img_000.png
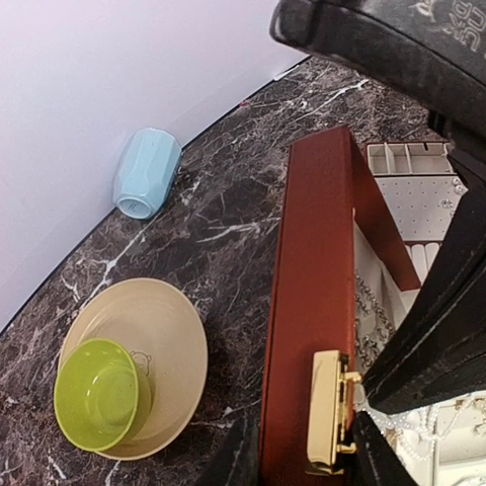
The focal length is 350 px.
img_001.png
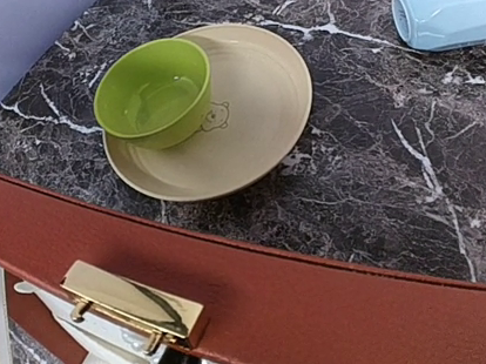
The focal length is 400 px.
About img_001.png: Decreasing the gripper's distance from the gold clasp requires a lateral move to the left.
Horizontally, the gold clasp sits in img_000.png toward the right.
